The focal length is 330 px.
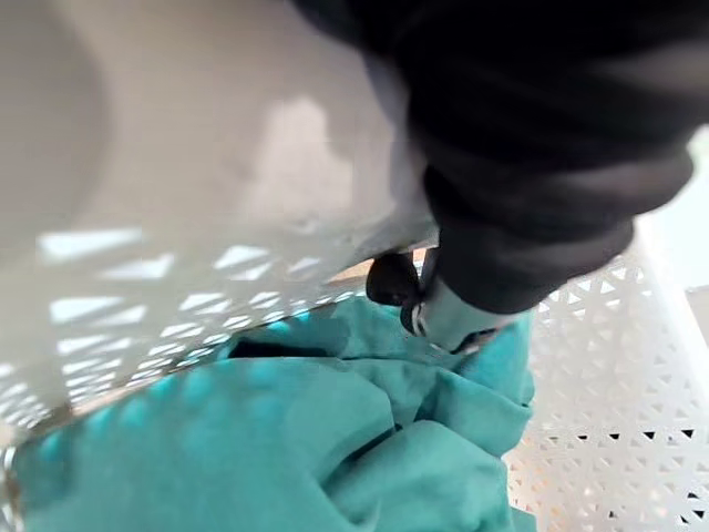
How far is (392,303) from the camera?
11.6 centimetres

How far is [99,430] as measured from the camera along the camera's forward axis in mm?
130

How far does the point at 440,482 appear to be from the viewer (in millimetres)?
125

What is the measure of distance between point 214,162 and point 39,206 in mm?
19

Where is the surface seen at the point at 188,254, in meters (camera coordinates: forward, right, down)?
(0.057, -0.030, -0.004)

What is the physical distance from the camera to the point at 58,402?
111mm

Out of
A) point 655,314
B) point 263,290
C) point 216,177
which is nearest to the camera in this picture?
point 216,177

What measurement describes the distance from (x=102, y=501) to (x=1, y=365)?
8.5cm

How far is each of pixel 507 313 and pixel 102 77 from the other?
0.09 metres

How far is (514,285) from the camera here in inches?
2.82

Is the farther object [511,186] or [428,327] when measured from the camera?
[428,327]

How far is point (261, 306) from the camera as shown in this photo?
114mm

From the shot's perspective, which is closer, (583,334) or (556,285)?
(556,285)

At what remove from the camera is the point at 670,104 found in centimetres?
4.3

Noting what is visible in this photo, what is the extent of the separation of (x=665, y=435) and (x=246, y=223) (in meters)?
0.19

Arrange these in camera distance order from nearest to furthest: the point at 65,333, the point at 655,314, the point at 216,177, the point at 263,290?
the point at 216,177, the point at 65,333, the point at 263,290, the point at 655,314

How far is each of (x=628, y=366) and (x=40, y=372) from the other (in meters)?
0.21

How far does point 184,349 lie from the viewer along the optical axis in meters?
0.12

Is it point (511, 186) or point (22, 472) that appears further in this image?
point (22, 472)

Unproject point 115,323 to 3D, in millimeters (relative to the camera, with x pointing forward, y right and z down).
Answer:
(73, -54, 10)

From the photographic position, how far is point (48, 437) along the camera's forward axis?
12.7 cm

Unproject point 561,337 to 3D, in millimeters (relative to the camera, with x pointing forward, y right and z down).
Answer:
(172, 102, 32)

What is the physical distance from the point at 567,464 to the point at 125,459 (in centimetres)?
21.0
